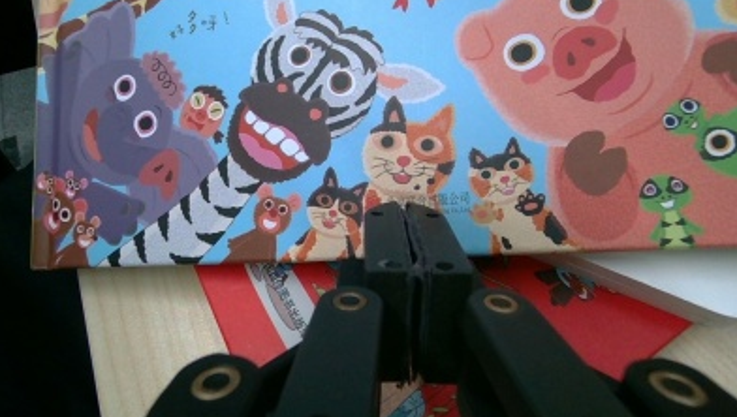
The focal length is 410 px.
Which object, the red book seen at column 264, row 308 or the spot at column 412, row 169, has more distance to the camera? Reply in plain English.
Between the spot at column 412, row 169 and the red book seen at column 264, row 308, the one that lies farther from the camera is the red book seen at column 264, row 308.

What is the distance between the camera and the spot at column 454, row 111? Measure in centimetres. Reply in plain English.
The spot at column 454, row 111 is at a depth of 10 cm.

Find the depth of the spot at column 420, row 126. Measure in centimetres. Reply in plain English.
Along the camera's viewing axis, the spot at column 420, row 126 is 10 cm out.

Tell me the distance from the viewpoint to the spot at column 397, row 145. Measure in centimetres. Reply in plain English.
The spot at column 397, row 145 is at a depth of 10 cm.

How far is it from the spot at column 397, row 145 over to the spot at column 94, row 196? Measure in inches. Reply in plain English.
As the crow flies, the spot at column 397, row 145 to the spot at column 94, row 196 is 4 in.

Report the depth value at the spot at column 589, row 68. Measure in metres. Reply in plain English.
Looking through the camera, the spot at column 589, row 68 is about 0.10 m away.

